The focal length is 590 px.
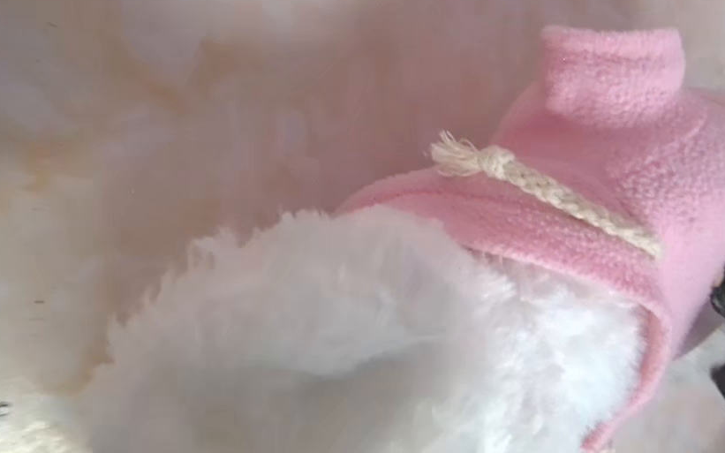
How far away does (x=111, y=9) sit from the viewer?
157 mm

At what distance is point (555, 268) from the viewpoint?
143 millimetres

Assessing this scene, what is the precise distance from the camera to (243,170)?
19.0 cm

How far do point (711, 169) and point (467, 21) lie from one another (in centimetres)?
10.5

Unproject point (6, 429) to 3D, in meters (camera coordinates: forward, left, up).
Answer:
(0.165, 0.097, -0.051)

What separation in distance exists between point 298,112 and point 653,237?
112mm

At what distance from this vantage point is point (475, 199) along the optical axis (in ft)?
0.511

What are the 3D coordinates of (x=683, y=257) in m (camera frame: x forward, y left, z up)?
(0.167, -0.089, -0.007)

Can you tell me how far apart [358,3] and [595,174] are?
9.6cm

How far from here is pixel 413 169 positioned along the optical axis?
23.2 cm

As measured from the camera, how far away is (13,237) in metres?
0.156

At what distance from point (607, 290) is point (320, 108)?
0.106 meters

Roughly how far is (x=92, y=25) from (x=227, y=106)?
44 millimetres

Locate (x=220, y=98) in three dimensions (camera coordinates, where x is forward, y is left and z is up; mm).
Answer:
(180, 44, 38)

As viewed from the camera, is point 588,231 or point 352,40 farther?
point 352,40

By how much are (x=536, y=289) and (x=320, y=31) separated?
0.107 m

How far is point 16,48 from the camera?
0.146 meters

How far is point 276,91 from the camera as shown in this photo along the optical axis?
0.191 metres

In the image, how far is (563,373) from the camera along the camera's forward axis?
14.0 centimetres
